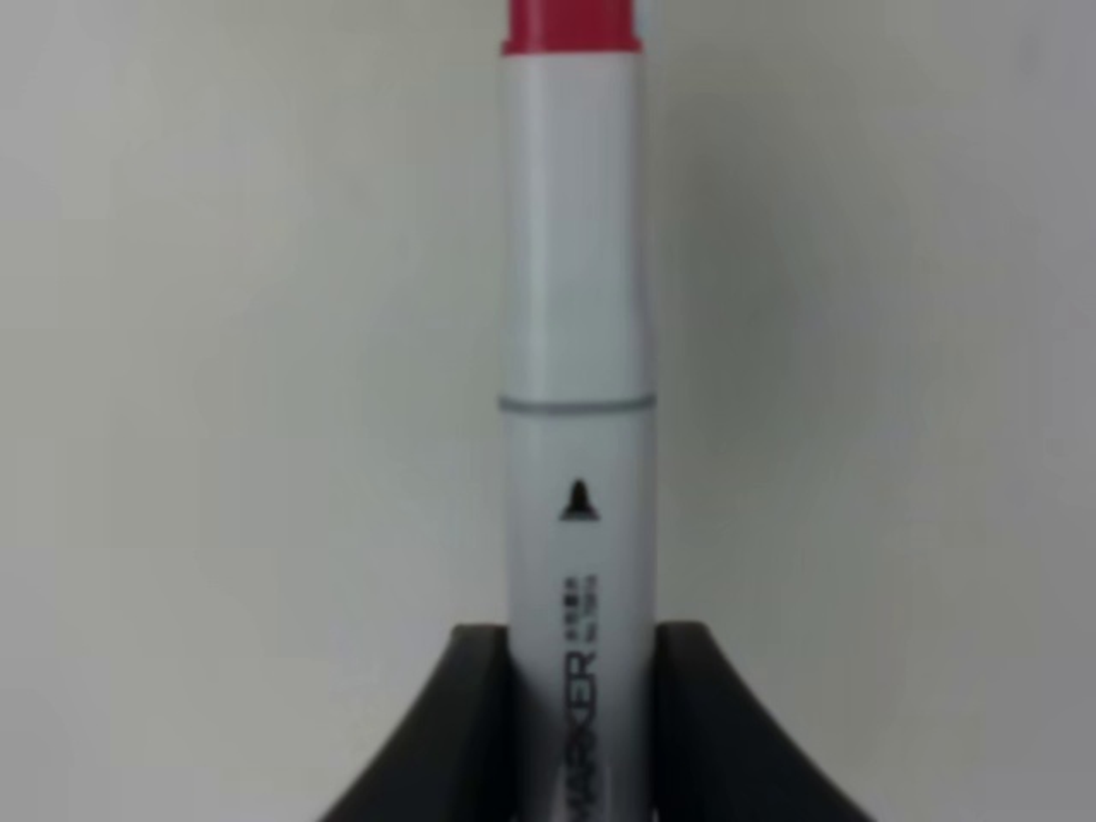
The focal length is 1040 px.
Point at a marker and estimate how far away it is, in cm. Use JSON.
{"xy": [579, 350], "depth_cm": 9.8}
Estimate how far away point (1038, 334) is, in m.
0.161
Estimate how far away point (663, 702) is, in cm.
10.5
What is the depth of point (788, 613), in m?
0.179
